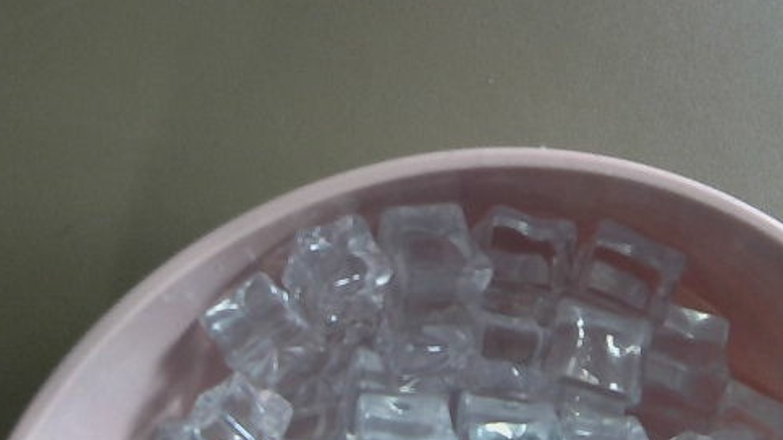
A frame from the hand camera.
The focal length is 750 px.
- How big is the ice at pixel [623, 270] along its longest side, in cm?
- 2.6 centimetres.
- Does the ice at pixel [623, 270] measure less than 3.7 centimetres from side to side? Yes or no?
- Yes.
- How far does the ice at pixel [623, 270] lie from the point of view of this shot, in cm?
- 18.8 centimetres.
